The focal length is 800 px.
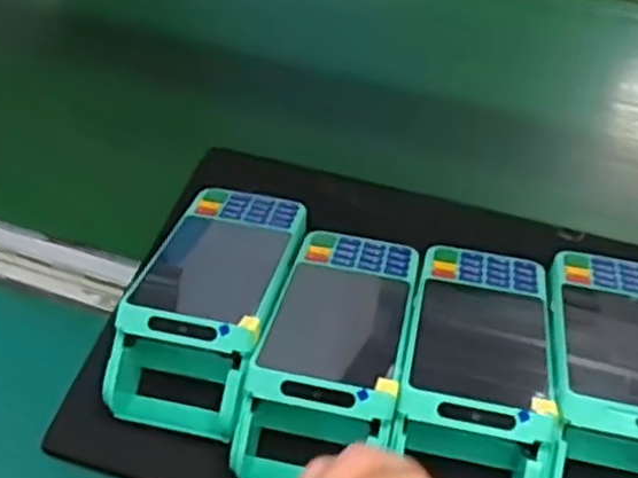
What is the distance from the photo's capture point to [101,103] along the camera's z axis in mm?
1344

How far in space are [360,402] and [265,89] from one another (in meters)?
1.087

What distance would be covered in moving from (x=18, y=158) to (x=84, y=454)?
36.10 inches

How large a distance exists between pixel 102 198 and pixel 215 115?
0.248 metres

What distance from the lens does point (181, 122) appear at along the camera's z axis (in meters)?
1.422

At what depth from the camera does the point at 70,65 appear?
1.333 metres

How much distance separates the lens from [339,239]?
1.674 ft

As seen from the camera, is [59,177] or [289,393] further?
[59,177]

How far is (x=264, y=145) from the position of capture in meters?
1.474

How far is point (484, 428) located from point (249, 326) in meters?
0.130

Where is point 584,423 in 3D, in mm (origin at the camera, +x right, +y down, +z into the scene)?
(129, 89, 384)

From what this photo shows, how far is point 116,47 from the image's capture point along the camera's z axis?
4.325ft

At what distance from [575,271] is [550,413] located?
0.429 feet

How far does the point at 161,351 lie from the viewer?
0.454 meters

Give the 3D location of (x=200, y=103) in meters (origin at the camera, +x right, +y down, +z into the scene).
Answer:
(-0.209, -0.237, 1.408)

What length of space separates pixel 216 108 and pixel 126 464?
1.040 metres

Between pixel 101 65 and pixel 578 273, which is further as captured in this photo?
pixel 101 65

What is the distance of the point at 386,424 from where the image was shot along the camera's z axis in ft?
1.286

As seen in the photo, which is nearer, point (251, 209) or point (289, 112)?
point (251, 209)

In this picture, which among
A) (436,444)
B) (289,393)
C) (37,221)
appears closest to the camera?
(289,393)

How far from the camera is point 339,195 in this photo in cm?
62.8

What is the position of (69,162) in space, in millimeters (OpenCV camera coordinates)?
(-413, -127, 1315)

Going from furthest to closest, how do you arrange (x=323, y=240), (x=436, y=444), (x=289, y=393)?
(x=323, y=240) > (x=436, y=444) > (x=289, y=393)
